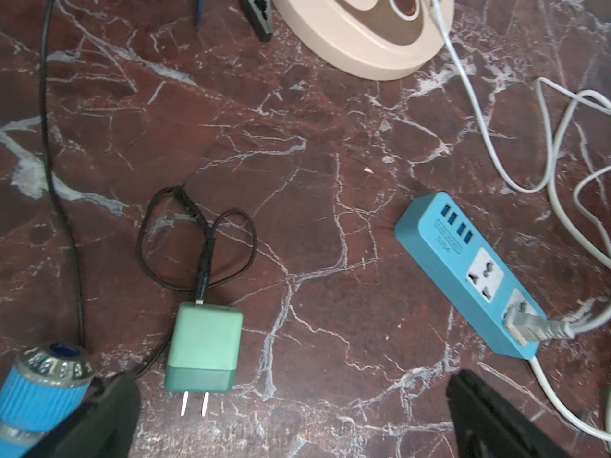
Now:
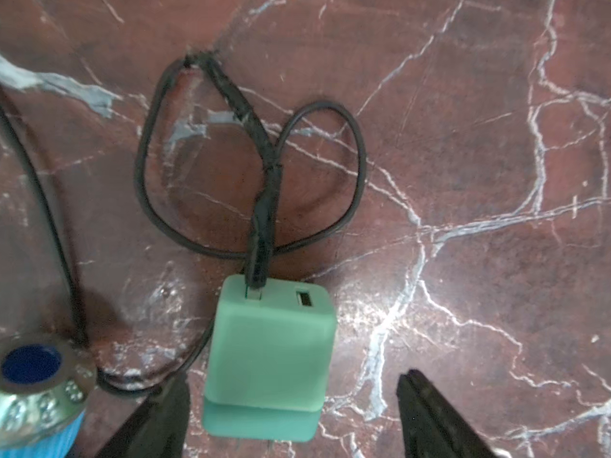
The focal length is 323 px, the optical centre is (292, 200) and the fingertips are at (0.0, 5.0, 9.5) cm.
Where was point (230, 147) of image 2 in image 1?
[186, 232]
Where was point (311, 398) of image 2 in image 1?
[230, 363]
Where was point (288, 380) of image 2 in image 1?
[217, 353]
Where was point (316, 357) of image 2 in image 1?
[233, 339]
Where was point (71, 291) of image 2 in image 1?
[81, 318]
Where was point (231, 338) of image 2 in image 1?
[186, 326]
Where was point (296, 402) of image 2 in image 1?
[221, 365]
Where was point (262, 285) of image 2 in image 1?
[204, 298]
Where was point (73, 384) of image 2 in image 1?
[88, 363]
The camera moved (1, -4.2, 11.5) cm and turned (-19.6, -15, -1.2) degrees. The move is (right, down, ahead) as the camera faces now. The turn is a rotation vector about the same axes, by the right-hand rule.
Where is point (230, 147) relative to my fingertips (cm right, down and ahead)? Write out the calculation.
Same point in image 1: (186, 232)
Lens distortion: small
Without the rotation = (186, 232) rotated by (19.6, 15, 1.2) degrees = (274, 119)
Disparity in x = 274 - 230 = 44 px
Pixels from centre = 274 - 292 = -18 px
Depth = (focal length * move right - pixels from centre * move ahead) / disparity = (323 * 1 - (-18) * 11.5) / 44 = (323 - (-207)) / 44 = 530 / 44 = 12.0 cm
Right of the camera = (x - centre x) * depth / focal length = (230 - 292) * 12.0 / 323 = -2.3 cm
Down from the camera = (y - centre y) * depth / focal length = (147 - 200) * 12.0 / 323 = -2.0 cm
Offset = (right, down, depth) - fingertips = (-2.3, -2.0, 12.0) - (0.0, 5.0, 9.5) = (-2.3, -7.0, 2.5) cm
Between the fingers? no
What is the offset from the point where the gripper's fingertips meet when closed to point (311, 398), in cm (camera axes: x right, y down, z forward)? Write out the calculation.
Same point in image 1: (230, 363)
Lens distortion: small
Without the rotation = (230, 363) rotated by (19.6, 15, 1.2) degrees = (316, 239)
Disparity in y = 239 - 398 = -159 px
Pixels from centre = 239 - 200 = 39 px
Depth = (focal length * move down - pixels from centre * move ahead) / disparity = (323 * (-4.2) - 39 * 11.5) / (-159) = (-1356.6 - 448.5) / (-159) = -1805.1 / (-159) = 11.4 cm
Right of the camera: about 0.6 cm
Down from the camera: about 6.5 cm
Offset = (right, down, depth) - fingertips = (0.6, 6.5, 11.4) - (0.0, 5.0, 9.5) = (0.6, 1.5, 1.9) cm
Between the fingers? no
